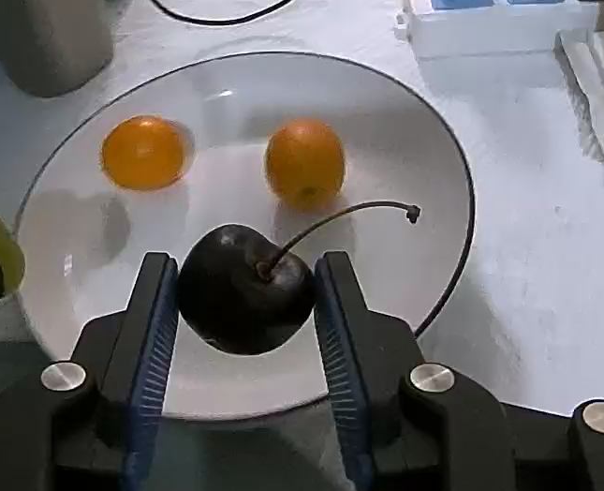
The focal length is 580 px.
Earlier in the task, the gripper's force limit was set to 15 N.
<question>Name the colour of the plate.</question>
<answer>White with a dark rim.</answer>
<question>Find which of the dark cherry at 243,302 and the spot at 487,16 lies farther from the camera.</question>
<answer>the spot at 487,16</answer>
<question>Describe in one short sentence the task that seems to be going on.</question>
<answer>A gripper is picking up or placing small fruit at a plate.</answer>
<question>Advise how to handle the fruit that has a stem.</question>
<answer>Grip it gently by its sides so that it isn't crushed and the stem stays intact.</answer>
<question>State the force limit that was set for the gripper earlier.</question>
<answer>The gripper's force limit was set to 15 N.</answer>
